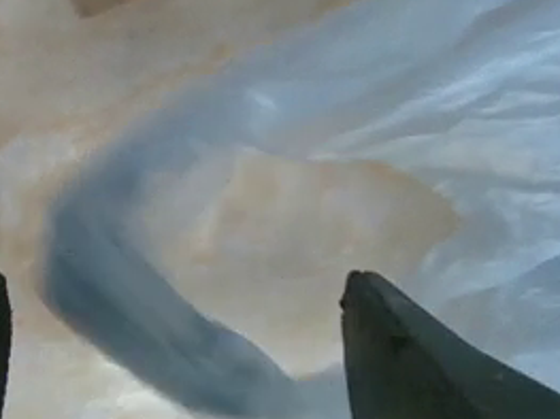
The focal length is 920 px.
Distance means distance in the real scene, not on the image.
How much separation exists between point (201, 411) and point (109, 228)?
0.185ft

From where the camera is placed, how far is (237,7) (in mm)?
244

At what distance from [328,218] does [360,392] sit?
13.3 centimetres

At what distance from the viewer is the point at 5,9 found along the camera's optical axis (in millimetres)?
211

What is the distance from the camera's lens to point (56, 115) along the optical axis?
219 millimetres

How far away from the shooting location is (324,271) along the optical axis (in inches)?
10.40

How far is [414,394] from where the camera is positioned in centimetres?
10.4

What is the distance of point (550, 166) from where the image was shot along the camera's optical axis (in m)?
0.267

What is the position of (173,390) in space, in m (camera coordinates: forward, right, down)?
(0.242, -0.029, 0.047)

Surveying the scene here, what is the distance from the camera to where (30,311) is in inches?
8.64

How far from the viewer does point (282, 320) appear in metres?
0.258

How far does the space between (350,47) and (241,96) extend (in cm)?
3.3

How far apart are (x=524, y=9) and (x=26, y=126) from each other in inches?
5.26

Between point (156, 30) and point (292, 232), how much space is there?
0.068 metres

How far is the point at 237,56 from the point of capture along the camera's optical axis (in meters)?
0.245

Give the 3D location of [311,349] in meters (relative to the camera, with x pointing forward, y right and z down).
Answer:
(0.264, 0.008, 0.039)

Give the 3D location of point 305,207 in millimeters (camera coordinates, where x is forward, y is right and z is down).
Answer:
(259, 6, -1)

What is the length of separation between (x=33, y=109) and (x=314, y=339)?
0.103m
